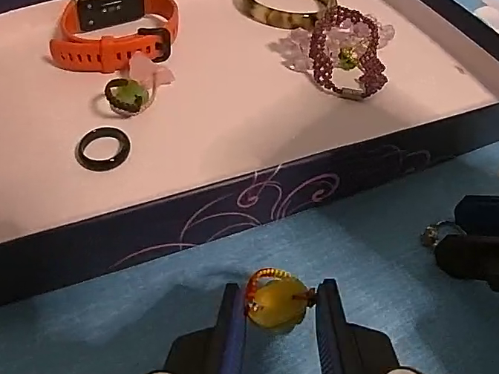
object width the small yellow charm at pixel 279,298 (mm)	19
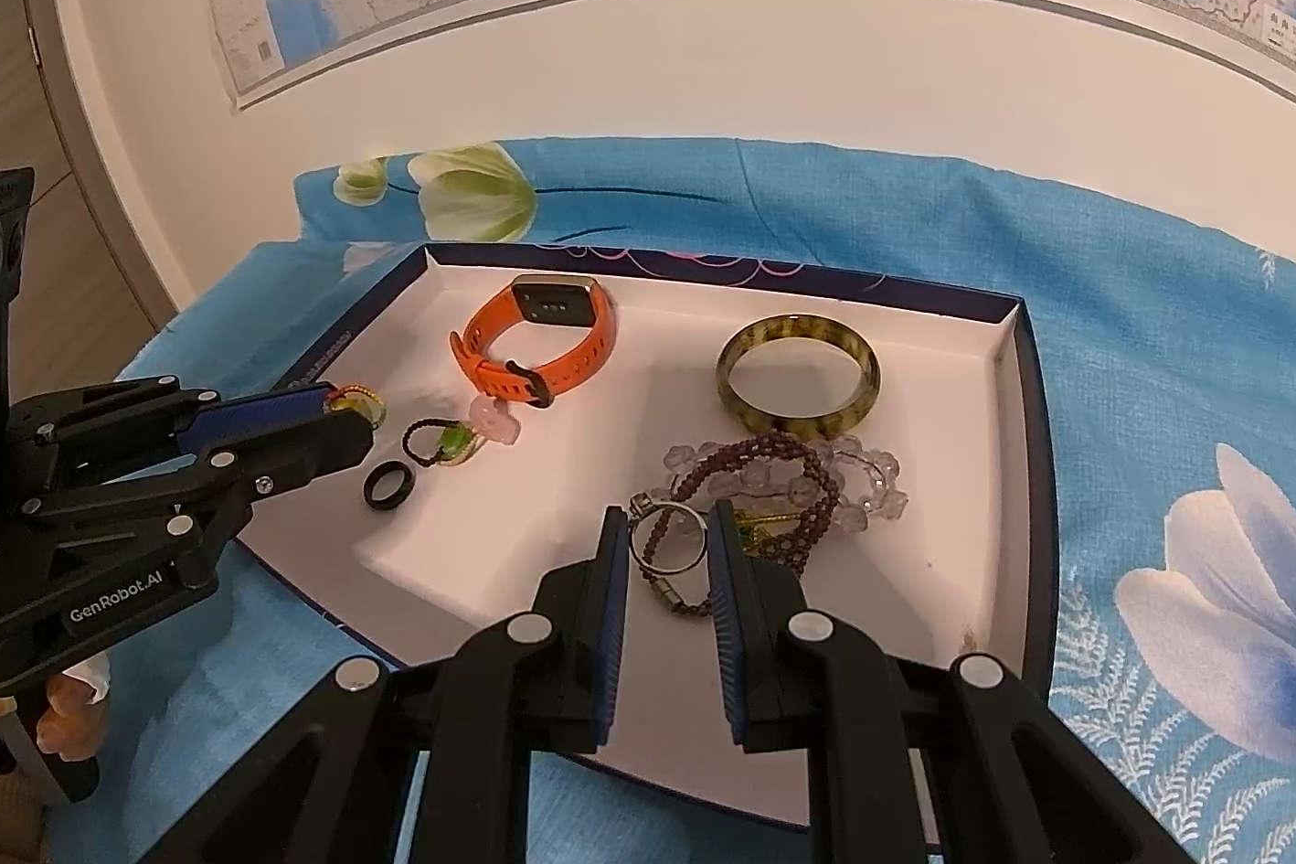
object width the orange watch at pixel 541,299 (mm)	67
